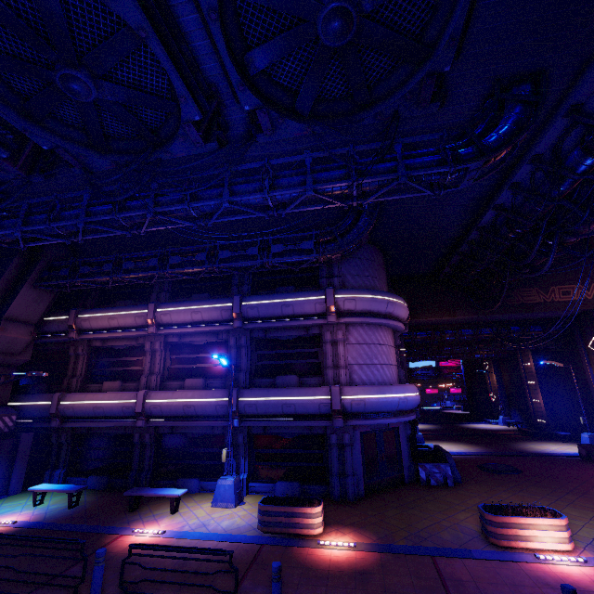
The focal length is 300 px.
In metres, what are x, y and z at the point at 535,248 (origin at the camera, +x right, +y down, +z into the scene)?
(10.78, -2.20, 13.40)

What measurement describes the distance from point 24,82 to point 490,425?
143 ft

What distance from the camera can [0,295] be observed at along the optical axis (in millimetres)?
14680

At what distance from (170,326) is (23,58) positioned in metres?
11.9

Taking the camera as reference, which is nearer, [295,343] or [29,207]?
[29,207]

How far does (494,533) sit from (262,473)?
30.5 ft

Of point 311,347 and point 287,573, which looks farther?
point 311,347

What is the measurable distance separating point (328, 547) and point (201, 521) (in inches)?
197

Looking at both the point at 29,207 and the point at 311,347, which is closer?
the point at 29,207

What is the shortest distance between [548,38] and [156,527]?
18708mm

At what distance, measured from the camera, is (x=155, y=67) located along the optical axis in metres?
7.09

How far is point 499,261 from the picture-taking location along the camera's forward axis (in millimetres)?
17297

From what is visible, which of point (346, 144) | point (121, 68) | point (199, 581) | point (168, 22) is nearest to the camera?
point (168, 22)

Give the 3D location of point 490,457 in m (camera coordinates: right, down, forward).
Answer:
(12.69, 10.49, 19.47)

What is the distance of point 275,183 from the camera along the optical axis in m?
8.77

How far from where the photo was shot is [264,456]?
47.0 ft

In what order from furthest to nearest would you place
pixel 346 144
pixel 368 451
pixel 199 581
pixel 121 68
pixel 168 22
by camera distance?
pixel 368 451, pixel 346 144, pixel 199 581, pixel 121 68, pixel 168 22

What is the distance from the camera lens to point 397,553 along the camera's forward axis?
862cm

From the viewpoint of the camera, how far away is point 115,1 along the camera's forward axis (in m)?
5.39

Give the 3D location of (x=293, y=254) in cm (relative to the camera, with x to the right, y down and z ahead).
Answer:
(-14, -188, 1321)

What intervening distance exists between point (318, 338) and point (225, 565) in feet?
31.0

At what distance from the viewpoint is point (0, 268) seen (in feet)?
48.0

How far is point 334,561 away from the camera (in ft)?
27.4
